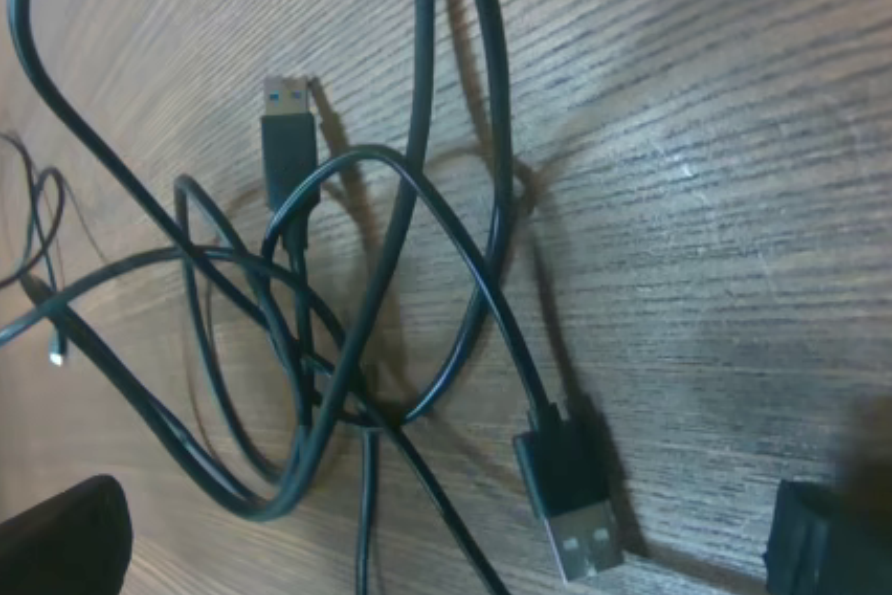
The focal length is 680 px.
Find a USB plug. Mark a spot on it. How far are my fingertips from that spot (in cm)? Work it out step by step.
Where the fingertips would meet: at (458, 513), depth ≈ 9.5 cm
USB plug: at (558, 447), depth ≈ 13.1 cm
Forward = object depth - fingertip depth = 13.1 - 9.5 = 3.6 cm
Right of the fingertips ≈ 1.9 cm
Down from the fingertips ≈ 0.0 cm
Distance = √(forward² + right² + down²) = √(3.6² + 1.9² + 0.0²) = 4.1 cm
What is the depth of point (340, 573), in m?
0.21
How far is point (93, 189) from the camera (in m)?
0.35
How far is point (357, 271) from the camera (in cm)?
18.4
